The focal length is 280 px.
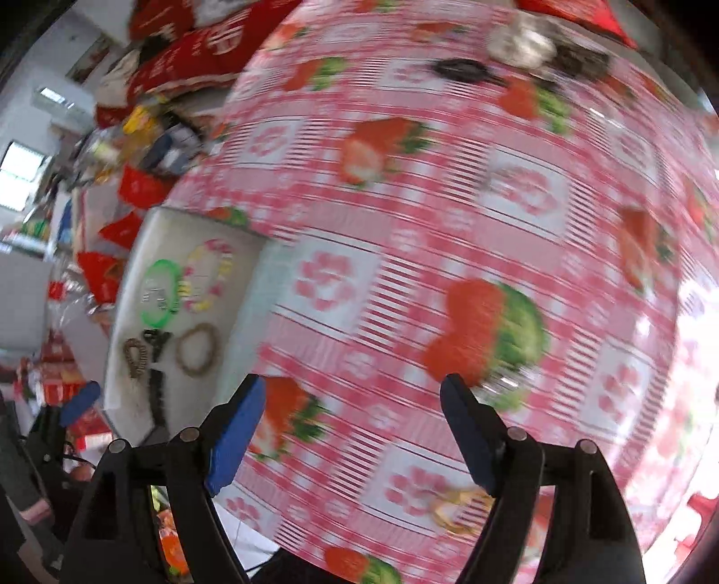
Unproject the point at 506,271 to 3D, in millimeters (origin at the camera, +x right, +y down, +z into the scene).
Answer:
(107, -24, 171)

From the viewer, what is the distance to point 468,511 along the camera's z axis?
0.503ft

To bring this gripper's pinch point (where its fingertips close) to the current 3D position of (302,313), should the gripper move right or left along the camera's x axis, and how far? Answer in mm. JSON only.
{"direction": "left", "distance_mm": 39}

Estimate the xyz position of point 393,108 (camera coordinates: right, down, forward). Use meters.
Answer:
(0.040, -0.189, 0.213)

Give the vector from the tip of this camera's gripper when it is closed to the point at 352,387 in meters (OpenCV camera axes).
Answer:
(-0.001, 0.022, 0.063)

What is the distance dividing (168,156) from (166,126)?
0.11 m

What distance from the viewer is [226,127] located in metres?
0.29

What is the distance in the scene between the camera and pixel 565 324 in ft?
0.50

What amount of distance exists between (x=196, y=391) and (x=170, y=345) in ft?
0.20

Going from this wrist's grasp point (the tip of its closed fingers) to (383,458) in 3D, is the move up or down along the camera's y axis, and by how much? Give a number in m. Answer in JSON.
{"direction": "down", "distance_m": 0.074}

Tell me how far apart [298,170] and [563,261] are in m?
0.24

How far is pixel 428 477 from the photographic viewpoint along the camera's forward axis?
168mm

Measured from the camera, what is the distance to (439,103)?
0.20 meters

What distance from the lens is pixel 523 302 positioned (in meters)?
0.17

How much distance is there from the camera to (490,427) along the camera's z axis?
7.4 centimetres

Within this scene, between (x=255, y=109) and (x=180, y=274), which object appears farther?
(x=255, y=109)

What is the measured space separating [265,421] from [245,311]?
97 millimetres

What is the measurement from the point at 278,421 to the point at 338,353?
0.255 feet

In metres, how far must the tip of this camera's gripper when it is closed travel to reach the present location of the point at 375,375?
0.06

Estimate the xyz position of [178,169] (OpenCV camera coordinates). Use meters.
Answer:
(-0.412, -0.326, 0.501)

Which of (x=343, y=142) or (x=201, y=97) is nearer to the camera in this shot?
(x=343, y=142)

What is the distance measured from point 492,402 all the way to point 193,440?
174mm

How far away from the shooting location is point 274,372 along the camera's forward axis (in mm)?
212

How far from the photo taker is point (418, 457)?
6.78 inches

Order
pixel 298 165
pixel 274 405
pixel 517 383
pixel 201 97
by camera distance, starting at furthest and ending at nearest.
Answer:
1. pixel 201 97
2. pixel 298 165
3. pixel 274 405
4. pixel 517 383

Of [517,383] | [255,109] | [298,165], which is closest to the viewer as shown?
[517,383]

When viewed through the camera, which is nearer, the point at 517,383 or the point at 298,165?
the point at 517,383
